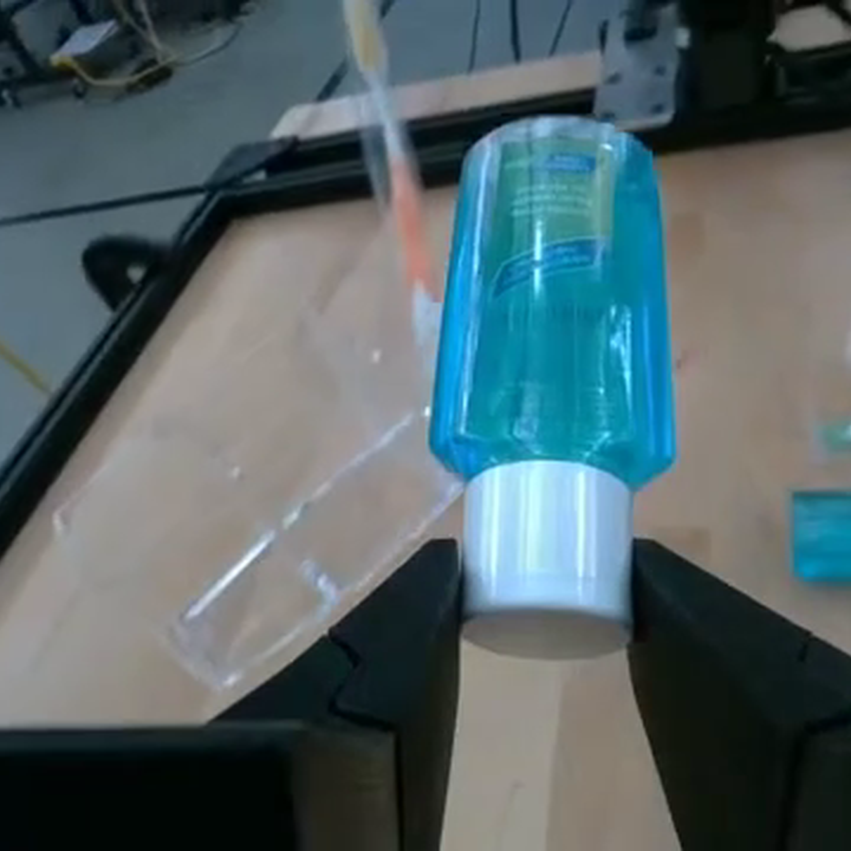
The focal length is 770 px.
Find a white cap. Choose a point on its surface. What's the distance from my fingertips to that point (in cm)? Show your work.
Where the fingertips would meet: at (540, 566), depth ≈ 11.0 cm
White cap: at (544, 507), depth ≈ 9.4 cm
Forward = object depth - fingertip depth = 9.4 - 11.0 = -1.6 cm
Right of the fingertips ≈ -0.1 cm
Down from the fingertips ≈ -1.0 cm
Straight-line distance = √(forward² + right² + down²) = √((-1.6)² + (-0.1)² + (-1.0)²) = 1.9 cm
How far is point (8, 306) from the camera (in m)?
2.56
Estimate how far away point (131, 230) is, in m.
2.67
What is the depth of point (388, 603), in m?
0.08
